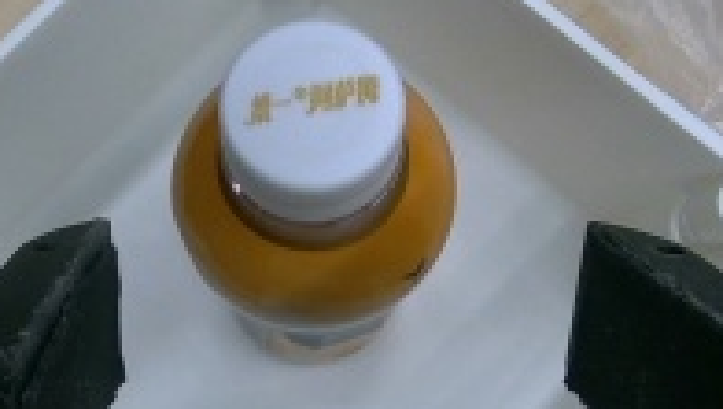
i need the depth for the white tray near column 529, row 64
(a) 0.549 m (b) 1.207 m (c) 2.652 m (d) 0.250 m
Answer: d
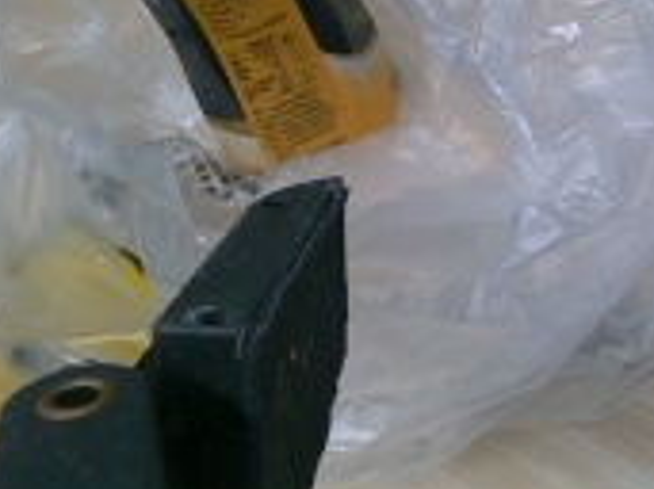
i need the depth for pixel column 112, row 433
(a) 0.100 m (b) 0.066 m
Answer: b
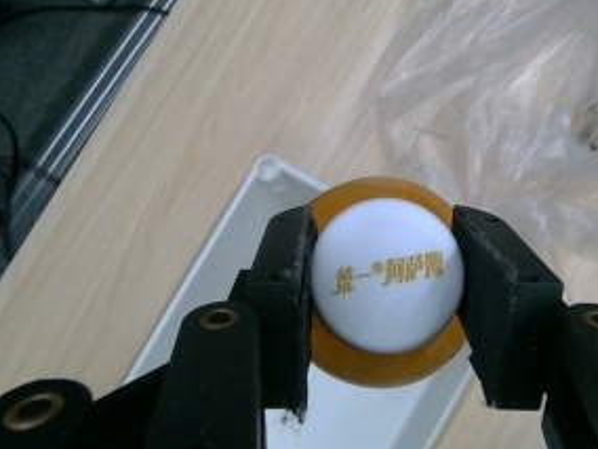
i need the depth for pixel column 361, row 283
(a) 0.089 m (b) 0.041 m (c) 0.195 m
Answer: a
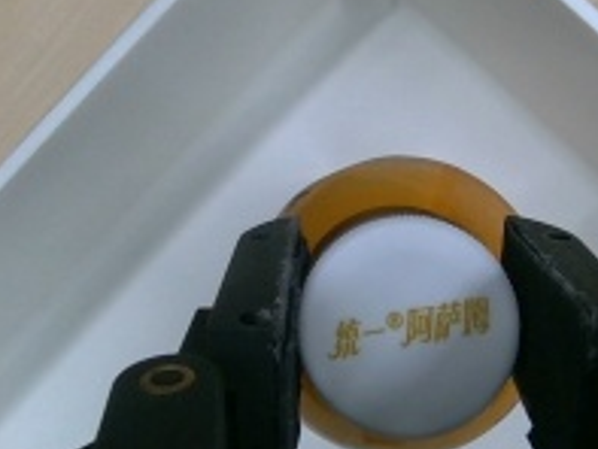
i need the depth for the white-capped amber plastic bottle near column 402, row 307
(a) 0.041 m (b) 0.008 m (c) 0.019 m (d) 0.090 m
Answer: d
